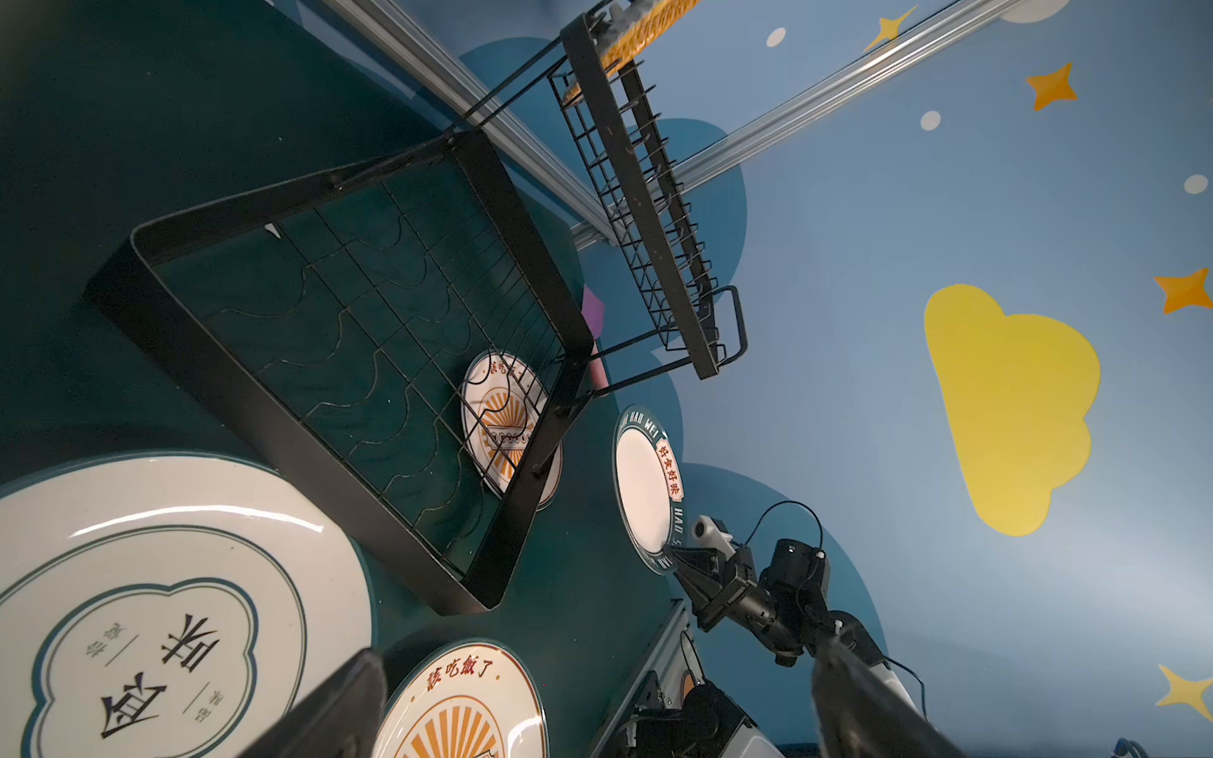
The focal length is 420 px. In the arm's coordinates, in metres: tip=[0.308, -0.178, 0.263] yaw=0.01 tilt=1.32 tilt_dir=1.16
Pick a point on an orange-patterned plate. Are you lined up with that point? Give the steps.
Orange-patterned plate: at (503, 390)
Where the gripper would land if lowered straight down: (143, 711)
Offset right in the image ≈ 0.183 m
Offset up in the image ≈ 0.296 m
Image right, in the arm's axes = (cos(yaw), sin(yaw)) = (cos(0.01), sin(0.01)) = (1.000, 0.010)
Image up, in the arm's axes = (-sin(yaw), cos(yaw)) = (-0.010, 1.000)
Move = offset right × image right + offset up × image up = 0.183 × (1.000, 0.010) + 0.296 × (-0.010, 1.000) = (0.180, 0.298) m
Goal = tip + move = (0.308, -0.178) + (0.180, 0.298) = (0.488, 0.120) m
Distance to move = √(0.180² + 0.298²) = 0.348 m
Lined up (within 0.02 m)? 0.348 ≥ 0.02, so no
